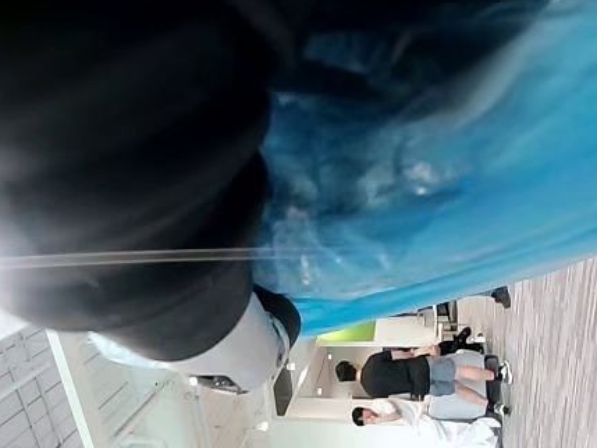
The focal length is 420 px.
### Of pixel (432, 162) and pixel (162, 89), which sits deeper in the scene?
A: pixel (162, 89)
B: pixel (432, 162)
B

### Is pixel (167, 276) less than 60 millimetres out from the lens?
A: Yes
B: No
B

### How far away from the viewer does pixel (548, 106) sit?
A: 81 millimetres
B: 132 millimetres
B

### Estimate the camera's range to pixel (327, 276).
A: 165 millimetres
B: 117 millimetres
B

